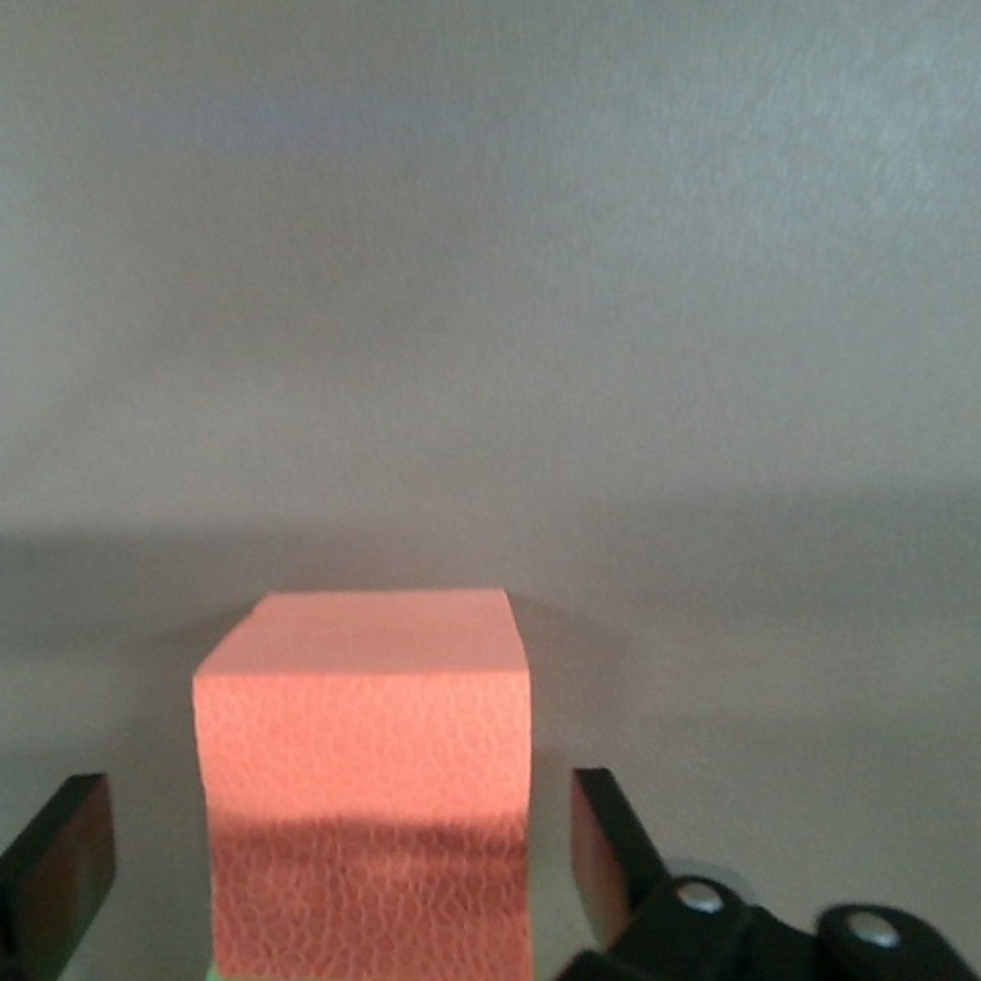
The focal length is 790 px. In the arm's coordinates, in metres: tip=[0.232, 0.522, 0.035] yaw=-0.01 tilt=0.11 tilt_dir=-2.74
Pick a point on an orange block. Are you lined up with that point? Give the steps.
Orange block: pixel (362, 693)
Going straight down, the gripper lands at: (345, 781)
Gap right in the picture ≈ 0.007 m
Gap up in the picture ≈ 0.028 m
Picture right, in the arm's axes = (cos(yaw), sin(yaw)) = (cos(-0.01), sin(-0.01)) = (1.000, -0.010)
Picture up, in the arm's axes = (-sin(yaw), cos(yaw)) = (0.010, 1.000)
Move = gap right × picture right + gap up × picture up = 0.007 × (1.000, -0.010) + 0.028 × (0.010, 1.000) = (0.007, 0.028) m
New position = tip + move = (0.232, 0.522) + (0.007, 0.028) = (0.239, 0.550) m
Distance to move = √(0.007² + 0.028²) = 0.029 m
Lined up (within 0.02 m)? 0.029 ≥ 0.02, so no
